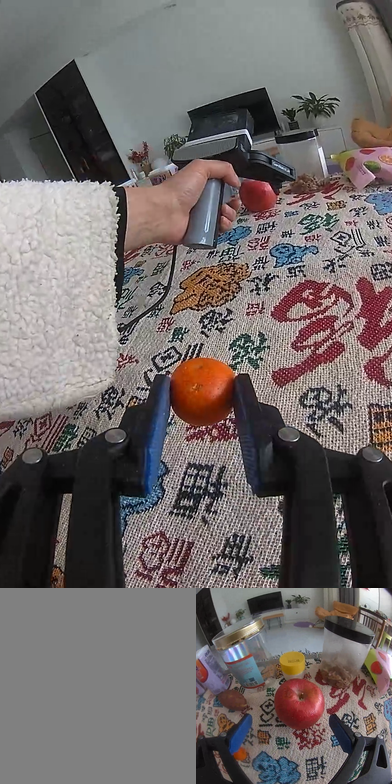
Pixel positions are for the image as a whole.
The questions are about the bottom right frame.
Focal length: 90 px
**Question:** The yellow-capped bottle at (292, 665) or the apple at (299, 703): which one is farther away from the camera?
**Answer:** The yellow-capped bottle is more distant.

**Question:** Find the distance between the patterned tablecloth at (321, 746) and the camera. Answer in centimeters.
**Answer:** Somewhere near 11.1 cm.

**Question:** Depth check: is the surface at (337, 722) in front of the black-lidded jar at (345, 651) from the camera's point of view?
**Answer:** Yes.

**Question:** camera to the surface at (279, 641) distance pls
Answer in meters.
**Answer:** I'd estimate 1.278 m.

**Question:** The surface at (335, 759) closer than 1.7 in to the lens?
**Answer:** No.

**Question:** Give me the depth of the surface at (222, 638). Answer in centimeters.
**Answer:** Maybe 8.2 cm.

